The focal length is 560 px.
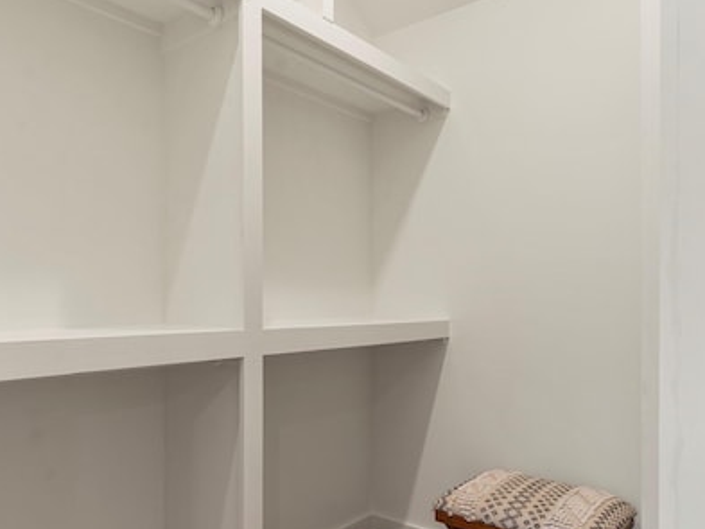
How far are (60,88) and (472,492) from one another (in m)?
1.79

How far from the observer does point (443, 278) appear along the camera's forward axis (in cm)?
241

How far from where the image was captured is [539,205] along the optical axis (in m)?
2.23

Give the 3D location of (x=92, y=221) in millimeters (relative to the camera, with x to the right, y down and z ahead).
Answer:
(-742, -124, 1506)

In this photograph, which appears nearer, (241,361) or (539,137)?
(241,361)

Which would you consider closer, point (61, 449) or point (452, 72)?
point (61, 449)

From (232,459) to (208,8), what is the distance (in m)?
1.24

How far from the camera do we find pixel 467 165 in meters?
2.38

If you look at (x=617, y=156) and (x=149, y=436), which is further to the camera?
(x=617, y=156)

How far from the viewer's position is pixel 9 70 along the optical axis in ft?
4.41

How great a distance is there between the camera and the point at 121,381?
155 centimetres

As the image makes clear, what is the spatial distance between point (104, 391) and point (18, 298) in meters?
0.37

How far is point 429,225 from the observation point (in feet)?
8.06

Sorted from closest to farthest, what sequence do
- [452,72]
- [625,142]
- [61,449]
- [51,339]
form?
[51,339], [61,449], [625,142], [452,72]

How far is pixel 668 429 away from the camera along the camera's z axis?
0.38 m

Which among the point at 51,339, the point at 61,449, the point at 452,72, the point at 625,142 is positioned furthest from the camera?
the point at 452,72

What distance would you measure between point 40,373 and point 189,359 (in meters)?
0.36

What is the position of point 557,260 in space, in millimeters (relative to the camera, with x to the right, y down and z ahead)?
(729, -5, 2182)

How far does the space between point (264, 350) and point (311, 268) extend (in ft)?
2.61

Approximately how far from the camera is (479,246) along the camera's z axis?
233cm

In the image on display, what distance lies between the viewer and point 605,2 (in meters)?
2.16

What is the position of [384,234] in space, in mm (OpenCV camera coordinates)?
(132, -131, 2571)

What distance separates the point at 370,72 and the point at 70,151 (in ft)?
3.53
